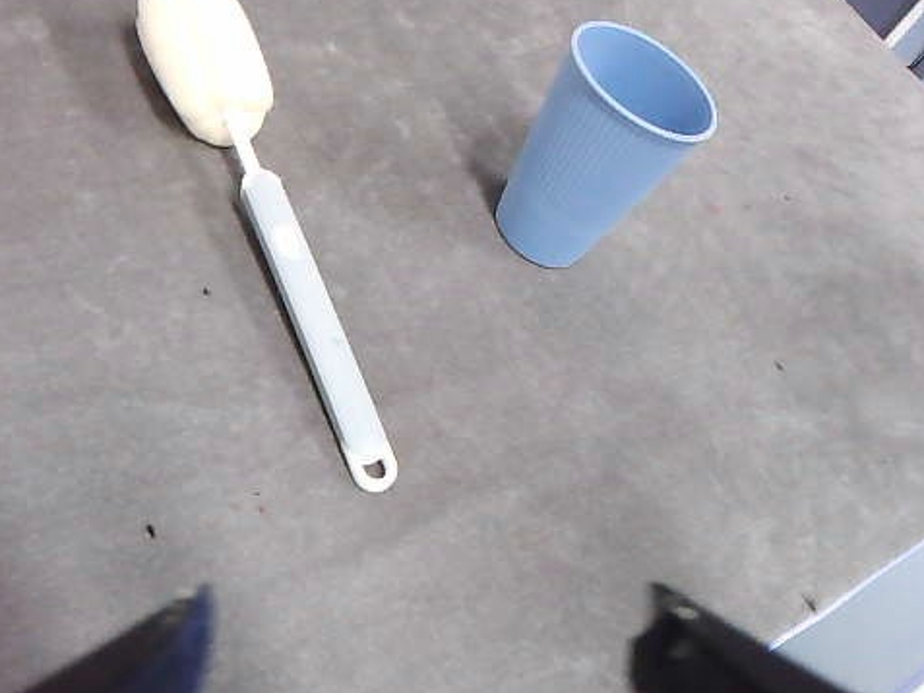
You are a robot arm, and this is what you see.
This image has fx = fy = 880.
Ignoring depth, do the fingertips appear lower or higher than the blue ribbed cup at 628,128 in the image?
In the image, the fingertips appear lower than the blue ribbed cup at 628,128.
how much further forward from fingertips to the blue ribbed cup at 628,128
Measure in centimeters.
Close to 32.5cm.
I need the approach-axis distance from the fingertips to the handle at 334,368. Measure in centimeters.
25.0cm forward.
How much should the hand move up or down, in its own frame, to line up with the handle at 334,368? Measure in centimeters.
The gripper should go 3.2cm down.
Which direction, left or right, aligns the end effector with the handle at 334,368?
Left, no doubt.
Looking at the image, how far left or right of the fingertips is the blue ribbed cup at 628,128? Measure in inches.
Approximately 3.7in right.
